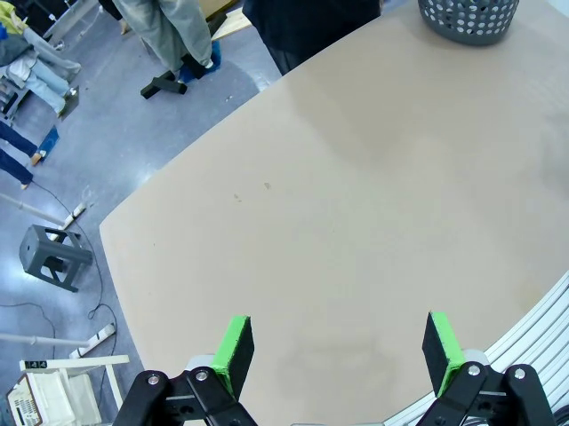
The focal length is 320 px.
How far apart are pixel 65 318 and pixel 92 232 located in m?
0.66

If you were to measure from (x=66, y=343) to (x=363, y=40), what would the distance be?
197.8 centimetres

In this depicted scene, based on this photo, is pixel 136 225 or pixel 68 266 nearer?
pixel 136 225

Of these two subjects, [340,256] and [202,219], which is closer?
[340,256]

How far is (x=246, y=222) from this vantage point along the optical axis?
0.53 m

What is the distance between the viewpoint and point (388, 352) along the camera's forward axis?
1.301 ft

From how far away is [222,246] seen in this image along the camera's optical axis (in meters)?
0.53

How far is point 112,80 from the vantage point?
2.41 m

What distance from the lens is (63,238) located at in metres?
1.87

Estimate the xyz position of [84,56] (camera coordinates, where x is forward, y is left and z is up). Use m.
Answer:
(2.864, 2.286, 1.856)

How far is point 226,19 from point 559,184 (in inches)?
96.37

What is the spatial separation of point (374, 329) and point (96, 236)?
201.4 centimetres

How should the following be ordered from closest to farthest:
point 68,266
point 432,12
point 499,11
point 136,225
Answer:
point 499,11, point 432,12, point 136,225, point 68,266

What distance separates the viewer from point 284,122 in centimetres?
56.0

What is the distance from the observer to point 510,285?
1.190 ft

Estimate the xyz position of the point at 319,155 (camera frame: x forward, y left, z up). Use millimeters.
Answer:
(518, -59, 101)

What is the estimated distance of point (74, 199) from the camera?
82.67 inches

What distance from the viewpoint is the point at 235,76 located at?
6.097ft

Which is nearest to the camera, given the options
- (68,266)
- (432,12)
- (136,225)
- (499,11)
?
(499,11)

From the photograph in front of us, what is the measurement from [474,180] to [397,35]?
0.33 m

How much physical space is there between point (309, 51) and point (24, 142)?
3.01 meters

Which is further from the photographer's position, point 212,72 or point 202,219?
point 212,72

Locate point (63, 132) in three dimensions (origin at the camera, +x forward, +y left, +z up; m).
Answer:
(2.474, 2.088, 0.804)
